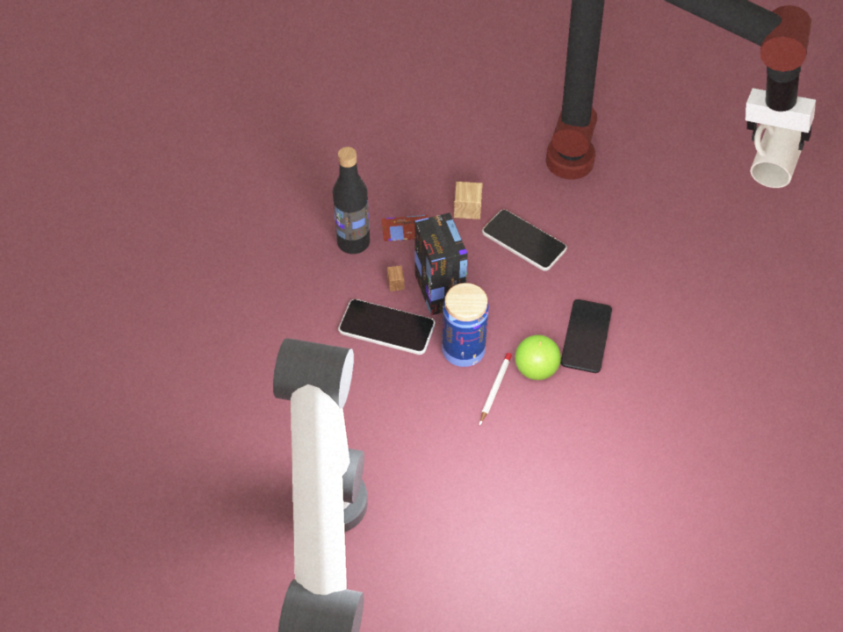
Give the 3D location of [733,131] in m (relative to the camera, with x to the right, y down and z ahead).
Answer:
(0.607, -0.360, 2.334)

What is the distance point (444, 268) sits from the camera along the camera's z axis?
6.497ft

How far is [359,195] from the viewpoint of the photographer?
2.043m

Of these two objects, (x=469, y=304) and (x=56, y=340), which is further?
(x=56, y=340)

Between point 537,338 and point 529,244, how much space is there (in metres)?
0.251

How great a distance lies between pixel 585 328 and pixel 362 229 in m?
0.426

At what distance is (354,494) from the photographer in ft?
5.795

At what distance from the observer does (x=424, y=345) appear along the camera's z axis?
2.035 metres

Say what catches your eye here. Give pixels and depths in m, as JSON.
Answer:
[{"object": "box", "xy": [438, 259], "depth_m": 1.959}, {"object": "bottle", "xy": [350, 205], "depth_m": 2.049}]

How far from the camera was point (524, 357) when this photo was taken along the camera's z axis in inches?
77.19

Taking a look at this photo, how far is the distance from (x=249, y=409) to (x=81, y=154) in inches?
26.65

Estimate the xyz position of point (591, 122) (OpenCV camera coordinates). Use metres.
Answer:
(0.311, -0.354, 2.193)

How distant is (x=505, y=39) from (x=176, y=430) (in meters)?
1.091

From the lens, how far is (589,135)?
2.180 meters

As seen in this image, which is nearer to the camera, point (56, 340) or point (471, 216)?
point (56, 340)

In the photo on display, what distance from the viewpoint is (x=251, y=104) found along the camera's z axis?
2.374 meters

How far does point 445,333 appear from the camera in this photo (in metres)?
1.966

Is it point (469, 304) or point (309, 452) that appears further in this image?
point (469, 304)
